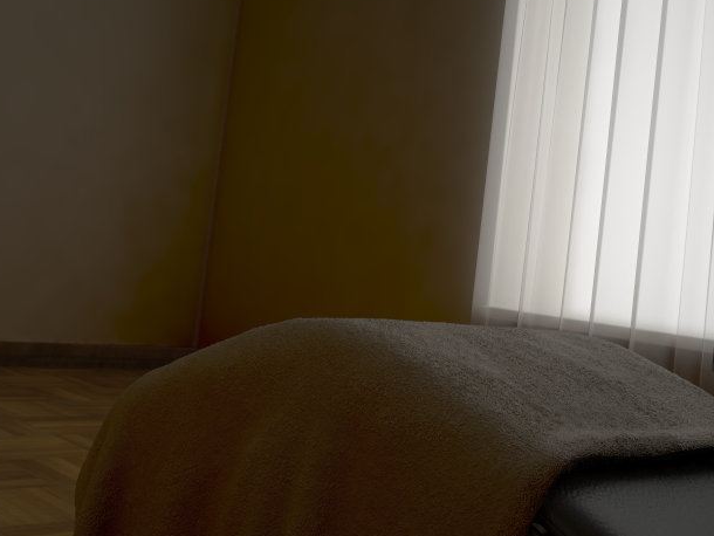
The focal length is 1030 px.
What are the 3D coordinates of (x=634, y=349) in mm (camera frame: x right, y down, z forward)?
(796, 229, 3022)

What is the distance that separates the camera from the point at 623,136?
311cm

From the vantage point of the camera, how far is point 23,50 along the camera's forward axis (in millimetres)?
4091

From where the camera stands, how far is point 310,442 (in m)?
1.24

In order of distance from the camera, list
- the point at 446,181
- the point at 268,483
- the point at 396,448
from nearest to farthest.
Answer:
the point at 396,448
the point at 268,483
the point at 446,181

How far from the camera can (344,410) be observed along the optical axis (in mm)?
1221

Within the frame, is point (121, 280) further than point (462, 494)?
Yes

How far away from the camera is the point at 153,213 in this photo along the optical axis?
4.58 meters

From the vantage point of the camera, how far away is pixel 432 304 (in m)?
3.75

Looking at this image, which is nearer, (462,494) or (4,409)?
(462,494)

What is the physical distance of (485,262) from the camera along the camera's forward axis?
349 centimetres

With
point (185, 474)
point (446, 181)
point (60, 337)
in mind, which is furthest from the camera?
point (60, 337)

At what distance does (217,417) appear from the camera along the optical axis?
1396 millimetres

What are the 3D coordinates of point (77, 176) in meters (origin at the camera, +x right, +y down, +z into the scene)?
(-1.17, -0.38, 4.31)

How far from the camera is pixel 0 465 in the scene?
253cm

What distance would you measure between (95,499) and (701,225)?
198 cm

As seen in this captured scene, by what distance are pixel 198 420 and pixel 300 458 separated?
232mm

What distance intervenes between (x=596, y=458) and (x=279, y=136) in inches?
138

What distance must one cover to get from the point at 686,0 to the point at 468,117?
0.94m

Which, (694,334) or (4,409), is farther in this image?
(4,409)

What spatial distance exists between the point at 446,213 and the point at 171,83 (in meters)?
1.56

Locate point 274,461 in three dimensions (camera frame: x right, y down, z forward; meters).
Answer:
(-0.10, 0.23, 1.27)

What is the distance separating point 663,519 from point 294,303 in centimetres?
327
